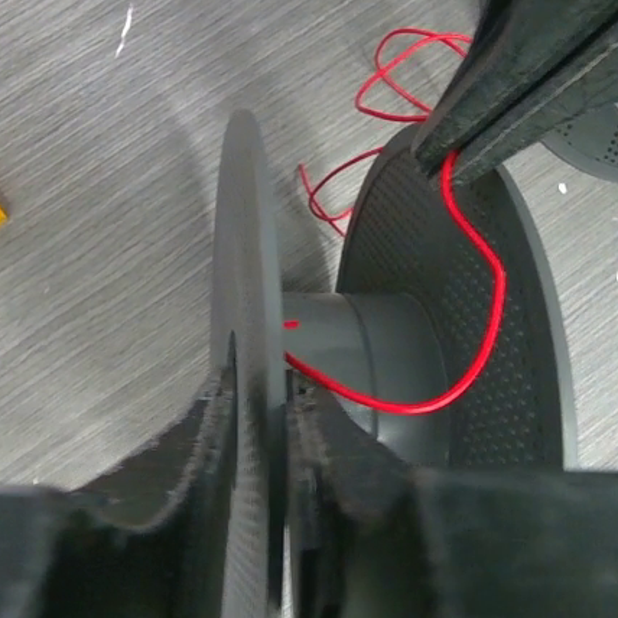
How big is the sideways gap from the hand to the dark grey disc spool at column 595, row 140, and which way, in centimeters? 17 centimeters right
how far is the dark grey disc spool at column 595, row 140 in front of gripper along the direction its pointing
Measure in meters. 0.19 meters
